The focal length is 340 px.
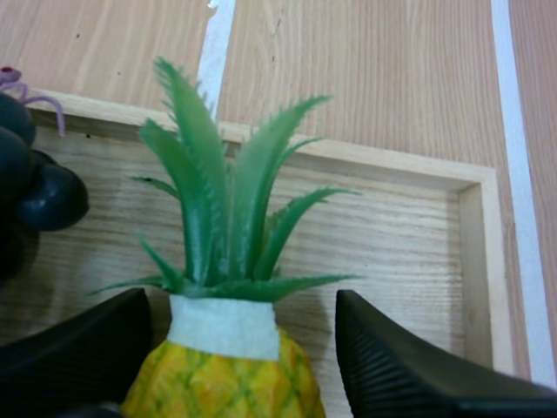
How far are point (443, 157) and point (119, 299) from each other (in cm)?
15.8

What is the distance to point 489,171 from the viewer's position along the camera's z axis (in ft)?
0.472

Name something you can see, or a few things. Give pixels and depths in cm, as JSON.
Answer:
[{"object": "tray", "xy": [392, 225], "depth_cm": 14.8}, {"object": "pineapple", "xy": [224, 375], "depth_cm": 7.6}]

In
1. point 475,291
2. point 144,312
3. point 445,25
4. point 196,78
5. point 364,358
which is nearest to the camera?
point 364,358

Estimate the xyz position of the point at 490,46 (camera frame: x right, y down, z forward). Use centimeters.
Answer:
(12.2, -9.7, 19.5)

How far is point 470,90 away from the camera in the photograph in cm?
18.5

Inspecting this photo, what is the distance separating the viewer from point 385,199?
151 mm

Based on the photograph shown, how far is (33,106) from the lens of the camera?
0.124 metres

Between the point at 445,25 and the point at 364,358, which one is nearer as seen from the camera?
the point at 364,358

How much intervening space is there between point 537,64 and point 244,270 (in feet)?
0.714

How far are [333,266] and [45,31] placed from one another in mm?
174

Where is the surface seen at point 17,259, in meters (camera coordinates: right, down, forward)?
(-0.090, 0.016, 0.115)

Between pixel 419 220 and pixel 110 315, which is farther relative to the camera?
pixel 419 220

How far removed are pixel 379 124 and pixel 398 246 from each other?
6.4cm

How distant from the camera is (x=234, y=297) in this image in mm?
87

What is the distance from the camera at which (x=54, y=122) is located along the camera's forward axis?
0.136 m

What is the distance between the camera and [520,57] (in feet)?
0.643

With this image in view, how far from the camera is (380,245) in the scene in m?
0.146
